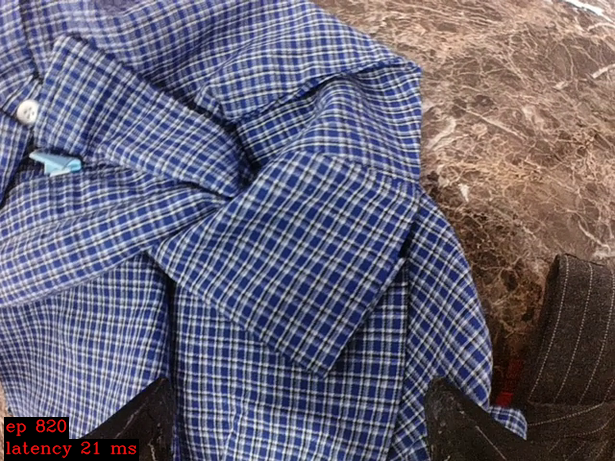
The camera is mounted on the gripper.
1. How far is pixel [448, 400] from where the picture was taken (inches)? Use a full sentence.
From the viewpoint of this photo, pixel [448, 400] is 3.0 inches away.
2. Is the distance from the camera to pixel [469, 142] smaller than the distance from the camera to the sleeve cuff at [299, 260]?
Nope
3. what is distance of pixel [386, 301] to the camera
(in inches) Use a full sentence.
In camera coordinates, pixel [386, 301] has a depth of 4.8 inches.
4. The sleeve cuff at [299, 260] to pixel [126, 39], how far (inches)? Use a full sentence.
distance from the sleeve cuff at [299, 260] to pixel [126, 39] is roughly 4.6 inches
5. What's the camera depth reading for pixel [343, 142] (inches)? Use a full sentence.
Pixel [343, 142] lies at roughly 4.8 inches from the camera.
